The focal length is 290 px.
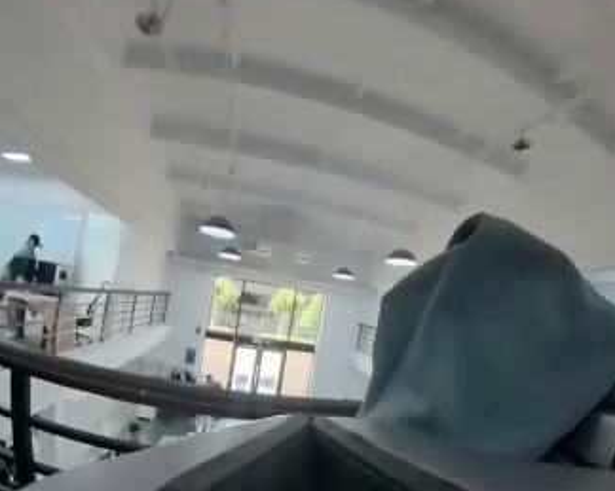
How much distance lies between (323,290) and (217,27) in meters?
6.178

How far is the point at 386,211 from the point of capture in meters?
5.750

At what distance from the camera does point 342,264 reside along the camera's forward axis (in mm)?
7401

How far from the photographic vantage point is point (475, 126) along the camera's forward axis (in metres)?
3.233

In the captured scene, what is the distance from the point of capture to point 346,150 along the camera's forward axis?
14.493 ft

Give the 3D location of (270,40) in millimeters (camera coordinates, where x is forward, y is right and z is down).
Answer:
(2613, -368, -2098)

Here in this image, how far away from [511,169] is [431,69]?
2.197 meters

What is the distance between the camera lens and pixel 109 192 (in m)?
3.371

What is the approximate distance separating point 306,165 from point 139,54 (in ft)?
9.230

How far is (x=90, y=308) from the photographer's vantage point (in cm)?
366.3

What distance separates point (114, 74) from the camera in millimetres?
2749

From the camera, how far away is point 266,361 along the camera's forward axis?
678.9 centimetres

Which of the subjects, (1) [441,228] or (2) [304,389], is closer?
(1) [441,228]

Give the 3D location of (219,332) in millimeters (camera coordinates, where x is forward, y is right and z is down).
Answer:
(6610, -2172, 2121)

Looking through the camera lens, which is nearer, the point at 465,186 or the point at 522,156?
the point at 522,156

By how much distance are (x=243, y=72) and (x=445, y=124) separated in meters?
2.535

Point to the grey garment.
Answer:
[502, 347]

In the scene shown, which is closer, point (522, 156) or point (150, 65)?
point (150, 65)
